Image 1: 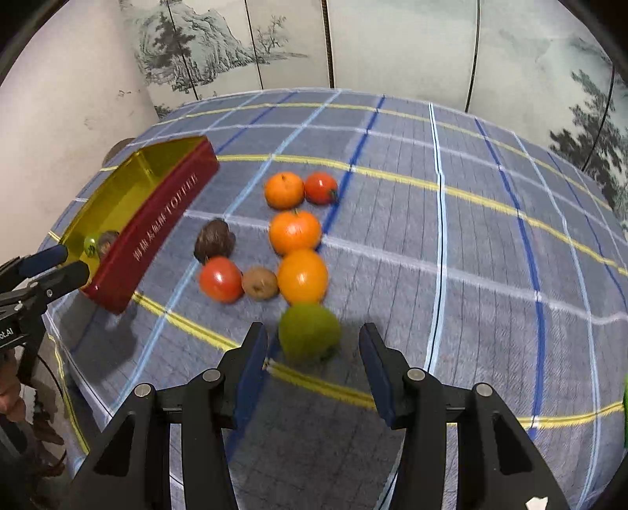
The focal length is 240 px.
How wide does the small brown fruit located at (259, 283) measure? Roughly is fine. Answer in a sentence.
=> The small brown fruit located at (259, 283) measures 1 inch across.
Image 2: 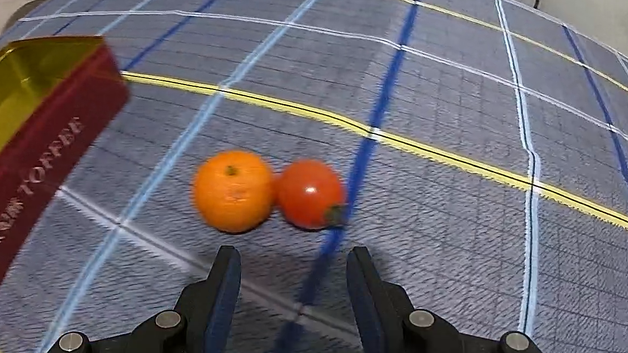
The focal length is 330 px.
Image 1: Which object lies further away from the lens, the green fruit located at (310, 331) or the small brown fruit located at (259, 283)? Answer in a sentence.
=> Measured from the camera, the farther of the green fruit located at (310, 331) and the small brown fruit located at (259, 283) is the small brown fruit.
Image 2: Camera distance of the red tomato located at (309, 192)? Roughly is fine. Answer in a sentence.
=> The red tomato located at (309, 192) appears at a camera distance of 5 inches.
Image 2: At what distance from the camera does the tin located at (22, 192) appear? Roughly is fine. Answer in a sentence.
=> Measured from the camera, the tin located at (22, 192) is 6 inches away.
